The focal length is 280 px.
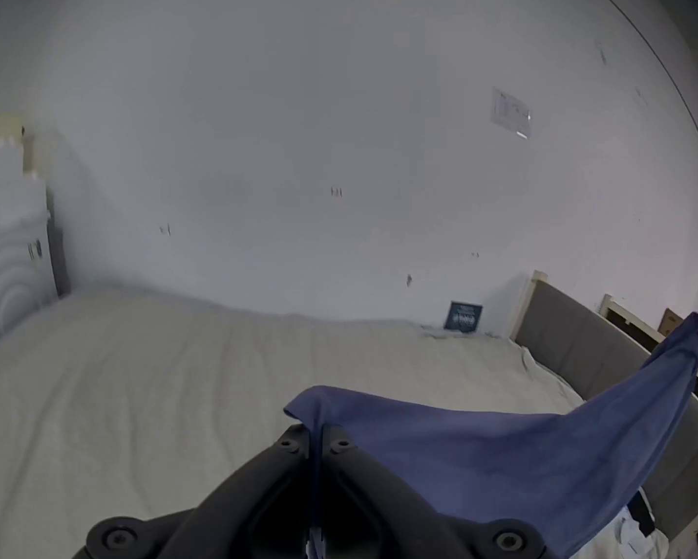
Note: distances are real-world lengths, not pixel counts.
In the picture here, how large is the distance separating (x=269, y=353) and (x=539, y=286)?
3.715 ft

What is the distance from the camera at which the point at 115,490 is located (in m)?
0.249

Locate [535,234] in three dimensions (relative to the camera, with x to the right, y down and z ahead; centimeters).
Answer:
(87.3, -22.6, 111.5)

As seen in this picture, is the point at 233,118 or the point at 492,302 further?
the point at 492,302

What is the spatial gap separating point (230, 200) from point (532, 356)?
135.3 centimetres

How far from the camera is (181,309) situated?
0.874 meters

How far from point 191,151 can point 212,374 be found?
2.579 feet

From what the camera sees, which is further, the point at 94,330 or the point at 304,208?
the point at 304,208

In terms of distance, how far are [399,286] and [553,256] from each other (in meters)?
0.848

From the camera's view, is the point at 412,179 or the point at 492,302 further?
the point at 492,302

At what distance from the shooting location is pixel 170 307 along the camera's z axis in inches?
34.17

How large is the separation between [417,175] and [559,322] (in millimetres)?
791

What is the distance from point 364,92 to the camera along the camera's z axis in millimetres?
854

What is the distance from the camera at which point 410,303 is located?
114.1 cm

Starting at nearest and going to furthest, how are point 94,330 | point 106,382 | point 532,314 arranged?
1. point 106,382
2. point 94,330
3. point 532,314

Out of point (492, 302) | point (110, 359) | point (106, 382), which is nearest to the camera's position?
point (106, 382)

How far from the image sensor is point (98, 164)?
76.7 centimetres

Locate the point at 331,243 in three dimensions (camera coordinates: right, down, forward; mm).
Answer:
(-62, -134, 1021)

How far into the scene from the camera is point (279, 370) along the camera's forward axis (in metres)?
0.686

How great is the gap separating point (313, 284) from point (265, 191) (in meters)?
0.393

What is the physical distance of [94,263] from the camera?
35.21 inches

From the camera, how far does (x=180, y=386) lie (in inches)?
21.05

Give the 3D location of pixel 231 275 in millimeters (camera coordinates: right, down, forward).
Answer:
(-453, -23, 1006)
